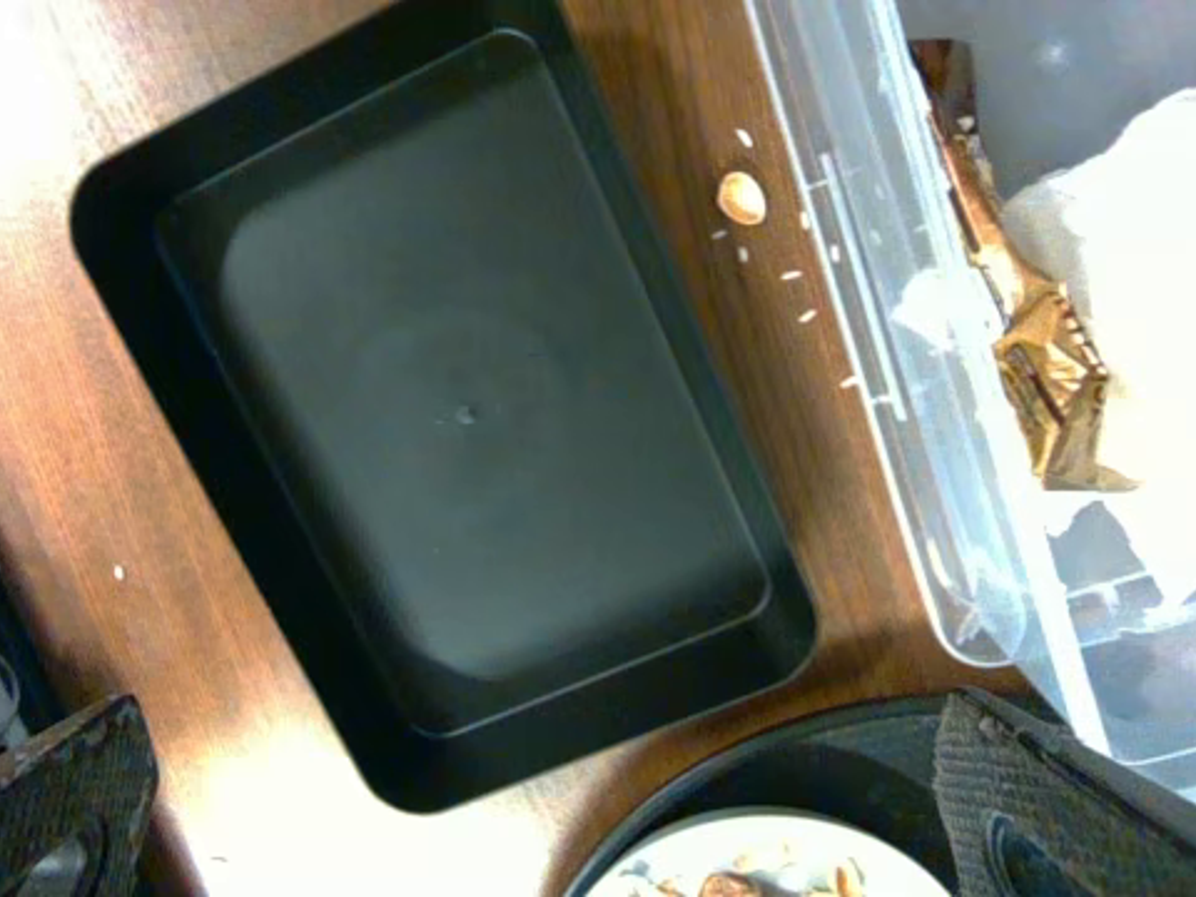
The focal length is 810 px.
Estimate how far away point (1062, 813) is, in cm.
7.2
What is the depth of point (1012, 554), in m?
0.240
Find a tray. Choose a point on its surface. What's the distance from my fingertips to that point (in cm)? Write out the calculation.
Where the fingertips would meet: at (542, 736), depth ≈ 9.5 cm
Tray: at (374, 250), depth ≈ 31.4 cm
Forward = object depth - fingertip depth = 31.4 - 9.5 = 21.9 cm
Right of the fingertips ≈ -6.7 cm
Down from the fingertips ≈ -11.1 cm
Distance = √(forward² + right² + down²) = √(21.9² + (-6.7)² + (-11.1)²) = 25.5 cm
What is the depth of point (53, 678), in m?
0.361
